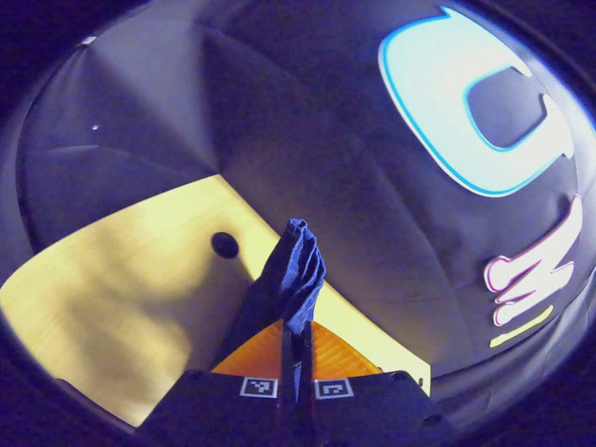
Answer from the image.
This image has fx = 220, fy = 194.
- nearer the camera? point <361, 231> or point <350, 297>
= point <361, 231>
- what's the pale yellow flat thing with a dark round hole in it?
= looks like a wooden board or tabletop
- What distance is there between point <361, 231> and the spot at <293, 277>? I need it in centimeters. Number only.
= 22.8
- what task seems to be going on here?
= The gripper seems to be picking up or handling a piece of cloth, maybe a garment.
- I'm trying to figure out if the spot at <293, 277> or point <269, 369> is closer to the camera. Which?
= point <269, 369>
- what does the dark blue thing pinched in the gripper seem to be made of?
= It looks like soft, creased fabric.
